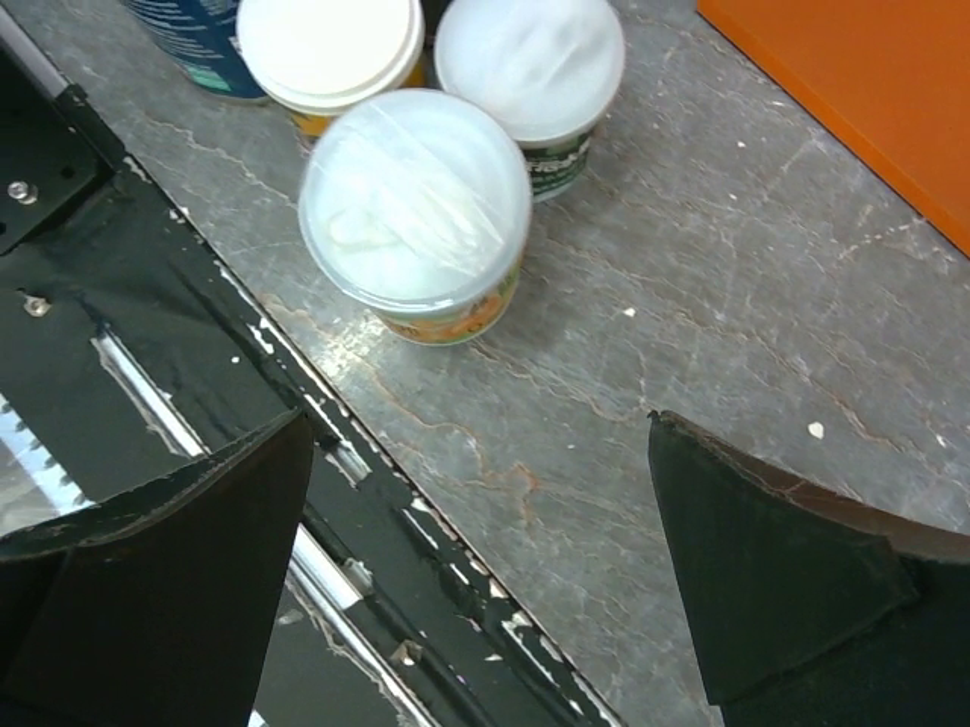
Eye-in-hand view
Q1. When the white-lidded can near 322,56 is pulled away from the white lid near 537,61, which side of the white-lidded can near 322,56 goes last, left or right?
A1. Right

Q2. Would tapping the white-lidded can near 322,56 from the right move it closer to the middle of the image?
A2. No

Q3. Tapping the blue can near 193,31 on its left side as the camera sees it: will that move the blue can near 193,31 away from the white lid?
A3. No

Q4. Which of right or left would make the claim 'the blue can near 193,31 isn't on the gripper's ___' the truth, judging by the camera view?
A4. Right

